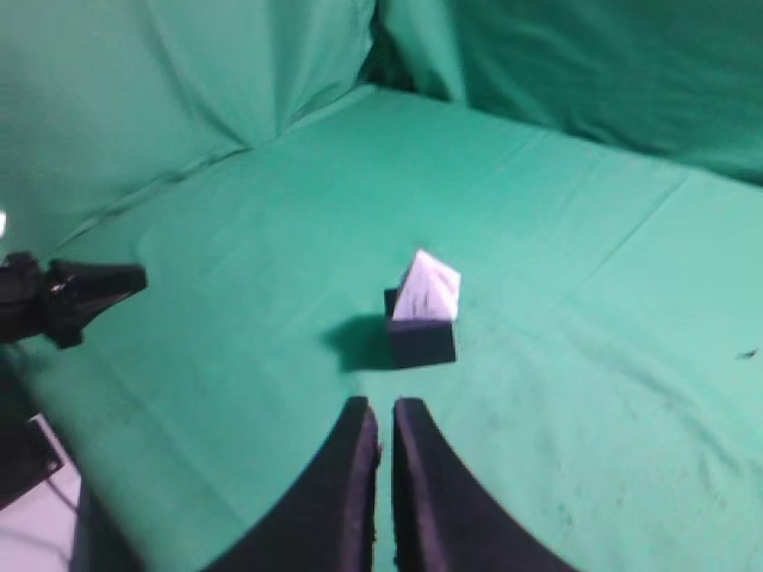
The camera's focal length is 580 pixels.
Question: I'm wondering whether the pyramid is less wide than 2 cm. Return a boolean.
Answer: False

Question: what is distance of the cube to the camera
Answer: 54.2 cm.

